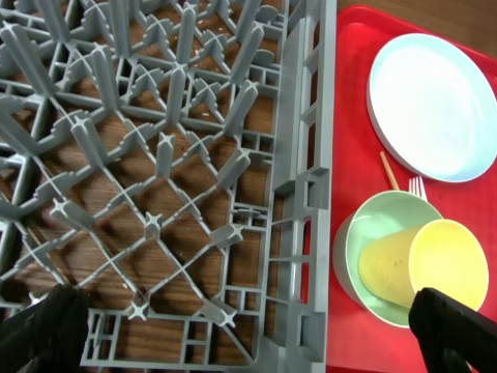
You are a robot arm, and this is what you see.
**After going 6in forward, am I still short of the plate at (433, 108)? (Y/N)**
Y.

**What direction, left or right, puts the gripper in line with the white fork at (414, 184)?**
Right.

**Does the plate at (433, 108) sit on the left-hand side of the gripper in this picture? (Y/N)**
N.

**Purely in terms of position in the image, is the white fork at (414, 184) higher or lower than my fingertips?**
Higher.

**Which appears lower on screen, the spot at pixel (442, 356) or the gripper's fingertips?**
The spot at pixel (442, 356).

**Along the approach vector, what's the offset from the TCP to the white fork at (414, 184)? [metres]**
0.261m.

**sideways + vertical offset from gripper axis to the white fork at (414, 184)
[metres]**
Right by 0.180m, then down by 0.087m.

